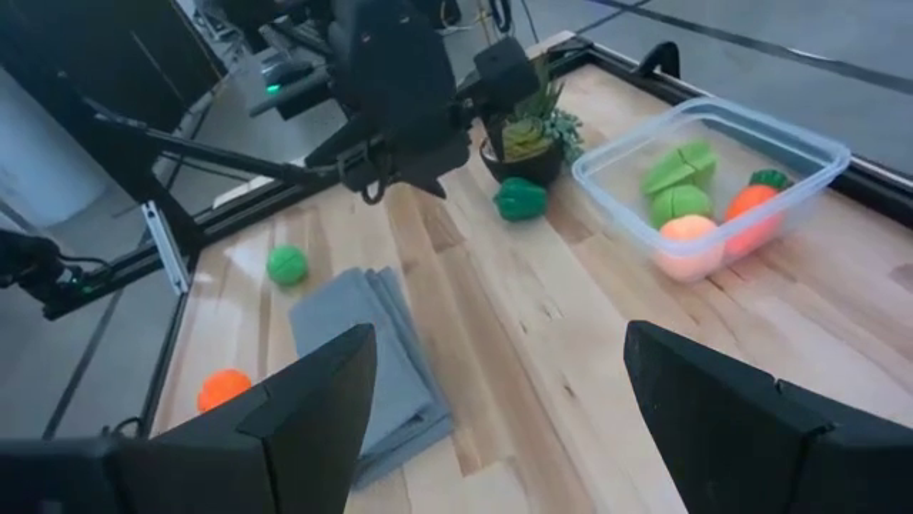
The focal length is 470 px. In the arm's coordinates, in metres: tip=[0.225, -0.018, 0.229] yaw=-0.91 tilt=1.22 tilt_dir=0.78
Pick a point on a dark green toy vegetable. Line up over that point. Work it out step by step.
Dark green toy vegetable: pixel (521, 199)
Going straight down, the gripper lands: below the picture
Gap right in the picture ~ -0.007 m
Gap up in the picture ~ 0.359 m
Picture right, in the arm's axes = (cos(yaw), sin(yaw)) = (cos(-0.91), sin(-0.91)) = (0.614, -0.790)
Picture up, in the arm's axes = (-sin(yaw), cos(yaw)) = (0.790, 0.614)
Move = gap right * picture right + gap up * picture up = -0.007 * (0.614, -0.790) + 0.359 * (0.790, 0.614) = (0.279, 0.226) m
Target = tip + move = (0.225, -0.018) + (0.279, 0.226) = (0.504, 0.208) m
Distance to move = sqrt(0.279**2 + 0.226**2) = 0.359 m
Lined up before the move (within 0.02 m)? 0.359 >= 0.02, so no
